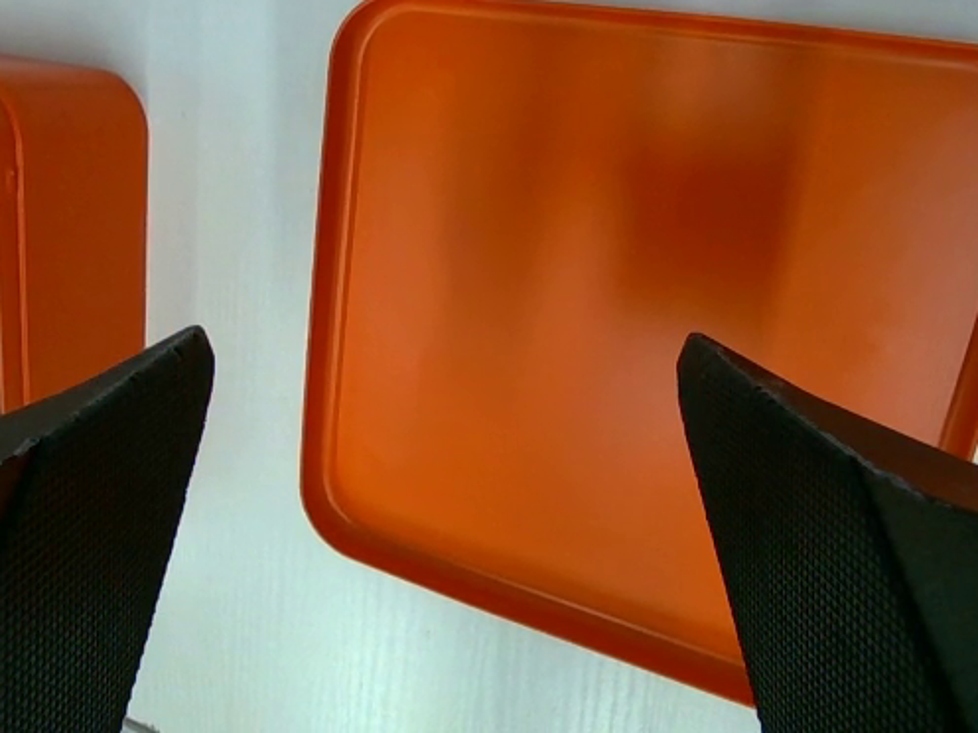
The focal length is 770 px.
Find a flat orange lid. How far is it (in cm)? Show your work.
Position in the image: (671, 280)
Edges: (641, 667), (708, 17)
Span in the image = √((708 - 641)² + (667 - 17)²) = 653 px
Physical span ≈ 19.1 cm
Depth = focal length · physical span / span in the image = 770 · 19.1 / 653 = 22.5 cm
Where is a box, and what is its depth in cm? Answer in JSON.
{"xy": [69, 241], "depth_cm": 24.8}
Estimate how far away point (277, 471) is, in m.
0.28
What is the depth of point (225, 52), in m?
0.25
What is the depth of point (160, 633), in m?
0.32
